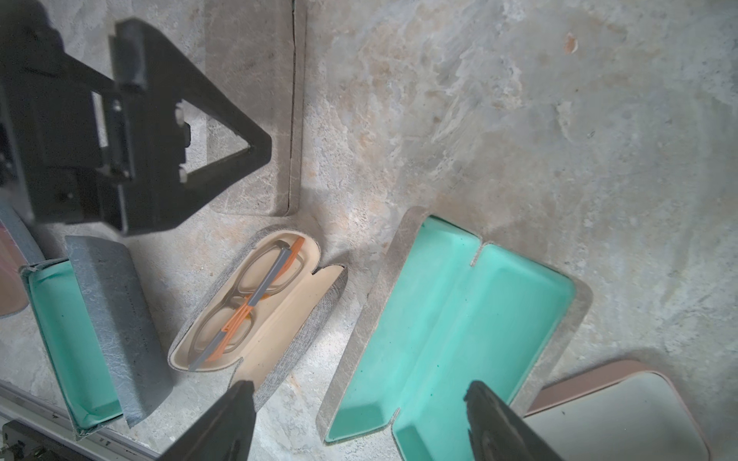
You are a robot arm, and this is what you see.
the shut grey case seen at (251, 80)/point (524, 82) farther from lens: The shut grey case seen at (251, 80).
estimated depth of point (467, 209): 19.0 cm.
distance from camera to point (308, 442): 24.7 cm.
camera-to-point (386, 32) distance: 19.5 cm.
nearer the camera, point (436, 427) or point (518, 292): Point (518, 292).
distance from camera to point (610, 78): 16.1 cm.
